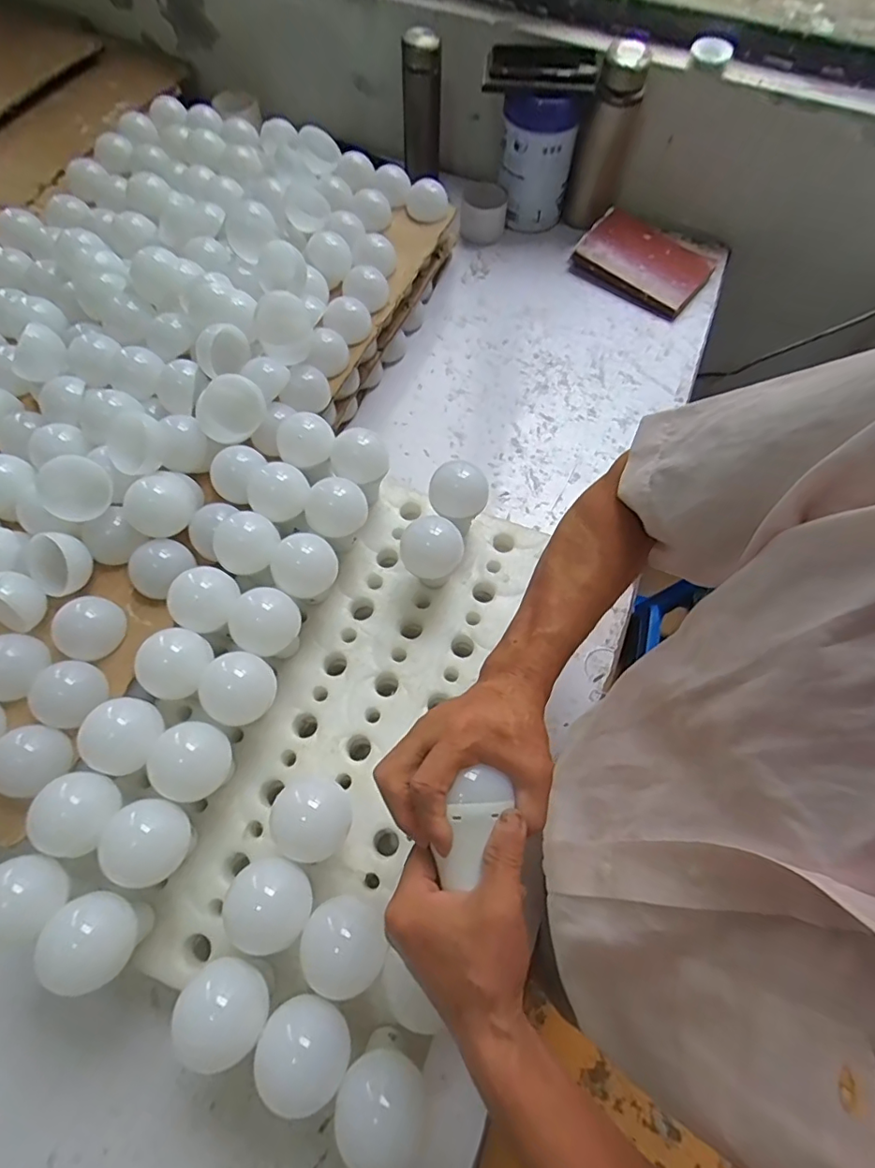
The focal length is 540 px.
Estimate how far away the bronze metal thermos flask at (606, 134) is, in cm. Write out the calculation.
Edges: (634, 39), (576, 229)
Actual size ≈ 33.2 cm
Size in pixels = √((634 - 576)² + (229 - 39)²) = 199 px
Depth = focal length × actual size / size in pixels = 540 × 33.2 / 199 = 90.1 cm
